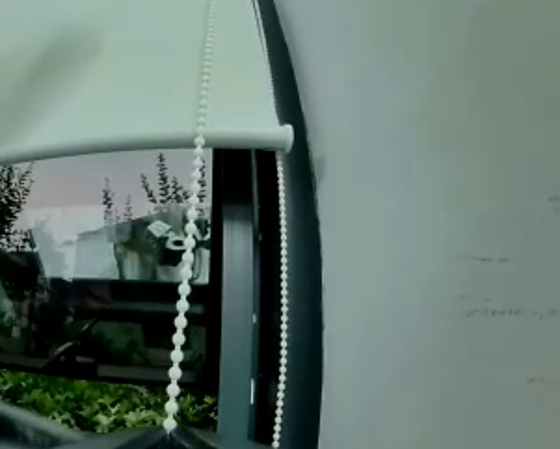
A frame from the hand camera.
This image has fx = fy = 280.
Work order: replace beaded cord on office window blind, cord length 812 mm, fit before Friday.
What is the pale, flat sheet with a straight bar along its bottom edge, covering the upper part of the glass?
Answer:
A roller blind
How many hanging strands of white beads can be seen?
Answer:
There are two strands of white beads.
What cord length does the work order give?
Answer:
The work order gives a cord length of 812 mm.
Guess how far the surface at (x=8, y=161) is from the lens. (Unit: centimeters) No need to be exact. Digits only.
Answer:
17
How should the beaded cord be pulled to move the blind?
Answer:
Gently and straight down, without jerking
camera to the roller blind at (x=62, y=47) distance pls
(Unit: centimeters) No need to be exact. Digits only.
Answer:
23
